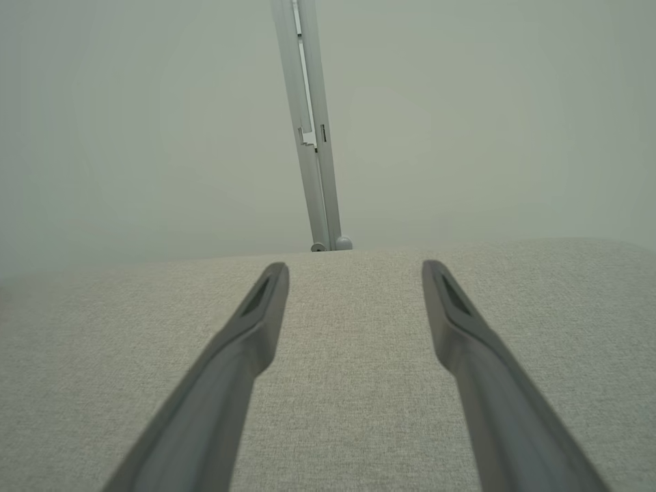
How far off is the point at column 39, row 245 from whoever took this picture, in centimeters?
It's 92.1 cm away.
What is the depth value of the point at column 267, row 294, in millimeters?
It's roughly 94 mm from the lens.
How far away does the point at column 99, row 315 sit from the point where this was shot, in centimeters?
40.3 cm, roughly.
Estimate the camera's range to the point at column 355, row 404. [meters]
About 0.249 m from the camera.
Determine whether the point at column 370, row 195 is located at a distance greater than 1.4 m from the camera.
no
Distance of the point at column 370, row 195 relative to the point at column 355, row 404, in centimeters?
Straight line: 55.9 cm.
